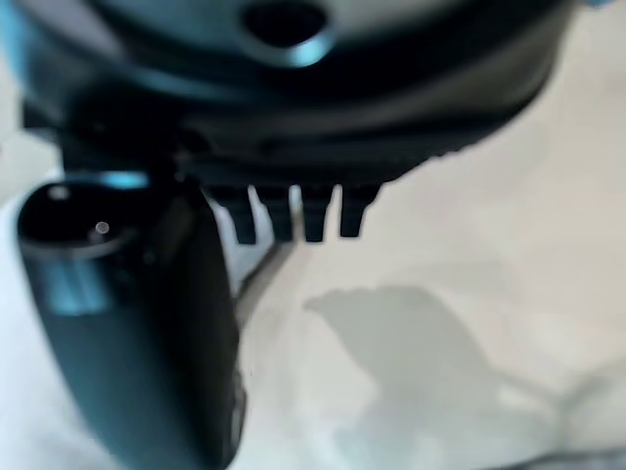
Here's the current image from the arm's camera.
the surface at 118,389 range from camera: 6.5 cm
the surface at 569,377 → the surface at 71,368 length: 25.3 cm
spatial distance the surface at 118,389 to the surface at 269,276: 26.0 cm
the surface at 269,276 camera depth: 32.6 cm
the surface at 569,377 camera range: 18.5 cm
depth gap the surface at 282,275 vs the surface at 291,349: 4.4 cm
